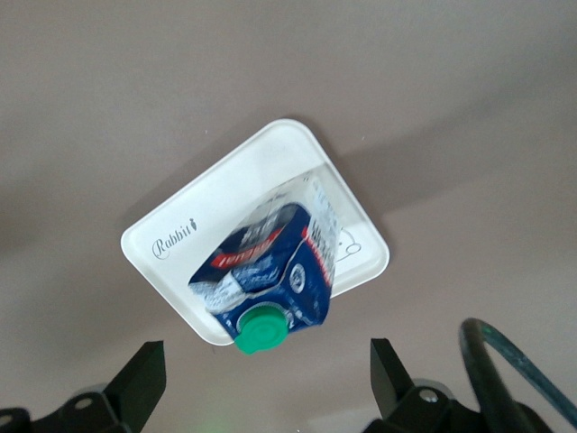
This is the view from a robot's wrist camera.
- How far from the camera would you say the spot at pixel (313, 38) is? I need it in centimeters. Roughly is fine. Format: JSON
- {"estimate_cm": 33}
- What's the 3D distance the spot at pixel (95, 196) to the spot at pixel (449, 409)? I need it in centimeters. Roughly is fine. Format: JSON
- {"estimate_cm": 47}
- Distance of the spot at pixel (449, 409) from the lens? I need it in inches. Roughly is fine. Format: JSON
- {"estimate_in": 4}
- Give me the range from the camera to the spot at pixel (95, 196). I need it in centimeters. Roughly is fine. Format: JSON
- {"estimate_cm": 45}
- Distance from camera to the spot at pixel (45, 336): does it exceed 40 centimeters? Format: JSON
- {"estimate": true}
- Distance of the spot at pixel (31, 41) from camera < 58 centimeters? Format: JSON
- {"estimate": true}
